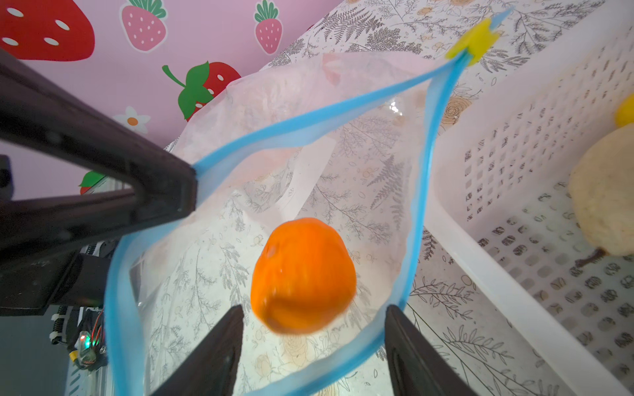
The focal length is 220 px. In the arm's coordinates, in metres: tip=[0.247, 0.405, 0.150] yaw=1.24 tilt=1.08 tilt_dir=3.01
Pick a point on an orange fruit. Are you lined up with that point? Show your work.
Orange fruit: pixel (311, 290)
Spot straight below the gripper: (318, 321)
Gap right in the image ≈ 0.000 m
Gap up in the image ≈ 0.010 m
Image right, in the arm's axes = (cos(yaw), sin(yaw)) = (cos(1.24), sin(1.24)) = (0.325, 0.946)
Image up, in the arm's axes = (-sin(yaw), cos(yaw)) = (-0.946, 0.325)
Move = gap right × image right + gap up × image up = 0.000 × (0.325, 0.946) + 0.010 × (-0.946, 0.325) = (-0.009, 0.003) m
Target = tip + move = (0.247, 0.405) + (-0.009, 0.003) = (0.238, 0.408) m
Length of the move = √((-0.009)² + 0.003²) = 0.009 m
Lined up (within 0.02 m)? 0.009 < 0.02, so yes
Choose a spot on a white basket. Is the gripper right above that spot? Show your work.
White basket: pixel (507, 155)
Spot straight below the gripper: (318, 321)
Gap right in the image ≈ 0.130 m
Gap up in the image ≈ 0.101 m
Image right, in the arm's axes = (cos(yaw), sin(yaw)) = (cos(1.24), sin(1.24)) = (0.325, 0.946)
Image up, in the arm's axes = (-sin(yaw), cos(yaw)) = (-0.946, 0.325)
Move = gap right × image right + gap up × image up = 0.130 × (0.325, 0.946) + 0.101 × (-0.946, 0.325) = (-0.053, 0.156) m
Target = tip + move = (0.247, 0.405) + (-0.053, 0.156) = (0.194, 0.561) m
Length of the move = √((-0.053)² + 0.156²) = 0.165 m
Lined up (within 0.02 m)? 0.165 ≥ 0.02, so no
